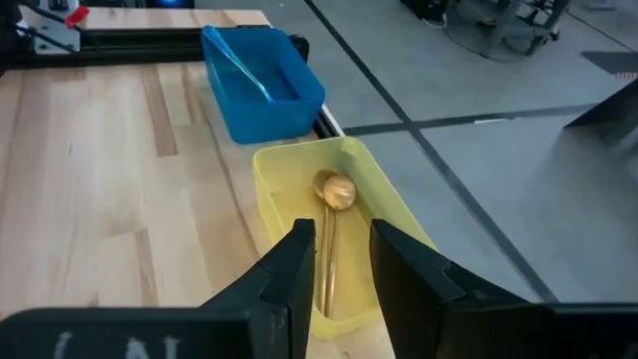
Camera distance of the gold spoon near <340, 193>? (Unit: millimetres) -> Estimated at 384 millimetres.
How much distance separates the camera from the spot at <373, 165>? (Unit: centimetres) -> The spot at <373, 165> sits about 36.9 centimetres away.
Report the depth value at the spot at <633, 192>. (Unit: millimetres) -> 1957 millimetres or so.
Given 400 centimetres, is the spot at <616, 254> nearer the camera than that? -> Yes.
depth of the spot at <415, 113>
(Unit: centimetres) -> About 209.5 centimetres from the camera.
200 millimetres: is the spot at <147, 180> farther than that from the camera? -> Yes.
